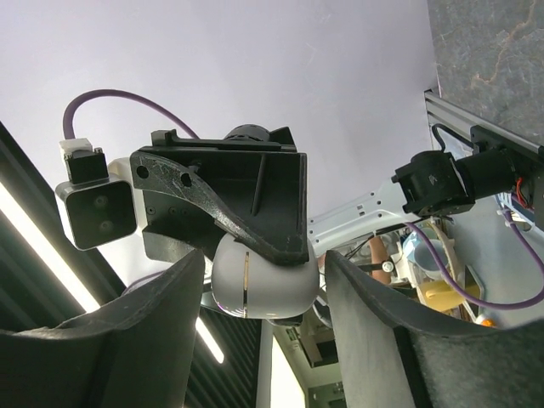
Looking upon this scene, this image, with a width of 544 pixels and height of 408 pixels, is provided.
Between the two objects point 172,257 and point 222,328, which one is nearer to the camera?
point 172,257

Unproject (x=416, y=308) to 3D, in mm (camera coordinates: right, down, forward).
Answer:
(34, 24, 77)

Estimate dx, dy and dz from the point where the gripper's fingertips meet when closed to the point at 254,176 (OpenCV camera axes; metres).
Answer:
(-0.007, -0.037, 0.041)

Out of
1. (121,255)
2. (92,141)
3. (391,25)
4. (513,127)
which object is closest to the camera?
(513,127)

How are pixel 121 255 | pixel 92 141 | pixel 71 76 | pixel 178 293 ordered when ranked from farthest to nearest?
pixel 121 255, pixel 92 141, pixel 71 76, pixel 178 293

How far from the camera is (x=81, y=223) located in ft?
0.701

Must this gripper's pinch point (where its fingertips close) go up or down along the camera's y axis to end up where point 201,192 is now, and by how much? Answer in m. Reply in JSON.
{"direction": "up", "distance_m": 0.027}

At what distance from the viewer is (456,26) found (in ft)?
1.630

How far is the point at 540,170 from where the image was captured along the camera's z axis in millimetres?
391

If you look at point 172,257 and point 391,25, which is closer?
point 172,257

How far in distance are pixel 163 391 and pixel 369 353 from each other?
0.051 metres

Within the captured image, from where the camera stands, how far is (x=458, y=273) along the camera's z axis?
2.612ft

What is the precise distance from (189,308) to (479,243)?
0.715 meters

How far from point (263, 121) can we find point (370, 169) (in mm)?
281

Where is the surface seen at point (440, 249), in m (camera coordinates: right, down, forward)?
(0.411, 0.108, 0.796)

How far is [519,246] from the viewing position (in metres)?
0.509

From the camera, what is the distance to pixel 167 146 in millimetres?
204

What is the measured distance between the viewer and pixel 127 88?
71.3 centimetres

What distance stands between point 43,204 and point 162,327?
86.53 inches

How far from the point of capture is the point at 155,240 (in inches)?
8.24

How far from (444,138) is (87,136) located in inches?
30.52

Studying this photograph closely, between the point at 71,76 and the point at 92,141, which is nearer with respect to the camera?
the point at 71,76

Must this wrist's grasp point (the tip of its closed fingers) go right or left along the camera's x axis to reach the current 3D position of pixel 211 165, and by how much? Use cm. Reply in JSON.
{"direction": "left", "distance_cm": 3.2}

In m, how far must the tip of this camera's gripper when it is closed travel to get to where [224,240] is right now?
0.019

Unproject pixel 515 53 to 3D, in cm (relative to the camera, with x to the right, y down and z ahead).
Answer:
(28.6, -17.7, 38.3)

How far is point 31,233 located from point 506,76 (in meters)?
1.929

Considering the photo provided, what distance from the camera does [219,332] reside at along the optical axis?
3408 millimetres
